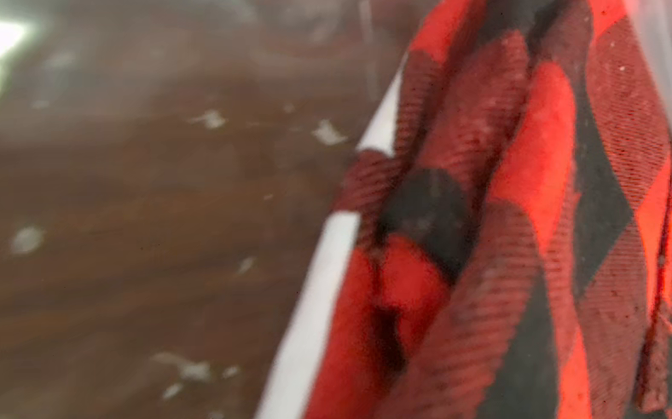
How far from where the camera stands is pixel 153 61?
0.107 m

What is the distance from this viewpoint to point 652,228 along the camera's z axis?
0.129 meters

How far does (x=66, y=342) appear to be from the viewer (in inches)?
4.22

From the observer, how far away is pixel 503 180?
0.279 feet

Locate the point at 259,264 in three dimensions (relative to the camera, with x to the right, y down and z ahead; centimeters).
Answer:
(-1.4, 1.0, 12.3)

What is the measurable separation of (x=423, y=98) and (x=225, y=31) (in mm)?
39

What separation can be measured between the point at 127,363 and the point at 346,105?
0.197 feet

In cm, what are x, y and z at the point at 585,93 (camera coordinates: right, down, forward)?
(5.2, -2.2, 11.0)

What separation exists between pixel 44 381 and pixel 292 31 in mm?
69

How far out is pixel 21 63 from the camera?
0.098m

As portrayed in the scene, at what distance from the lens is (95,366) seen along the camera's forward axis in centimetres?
11.0

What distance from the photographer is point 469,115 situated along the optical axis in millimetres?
94

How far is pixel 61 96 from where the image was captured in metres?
0.101

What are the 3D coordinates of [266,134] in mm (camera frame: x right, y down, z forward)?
(-13, -14, 120)

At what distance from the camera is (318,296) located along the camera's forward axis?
0.082 m
